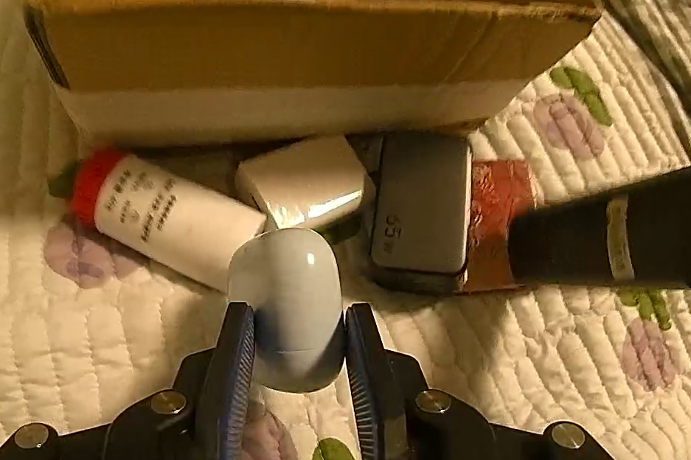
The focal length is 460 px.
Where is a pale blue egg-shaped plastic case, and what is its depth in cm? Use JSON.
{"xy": [290, 310], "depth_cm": 11.5}
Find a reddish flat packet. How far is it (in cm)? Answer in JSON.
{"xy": [499, 192], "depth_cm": 21.6}
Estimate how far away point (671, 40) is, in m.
0.234
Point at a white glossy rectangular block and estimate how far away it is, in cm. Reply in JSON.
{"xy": [304, 185], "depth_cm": 19.4}
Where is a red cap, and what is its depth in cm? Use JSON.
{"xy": [96, 186], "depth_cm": 16.7}
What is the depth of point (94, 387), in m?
0.148
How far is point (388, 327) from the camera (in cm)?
18.5
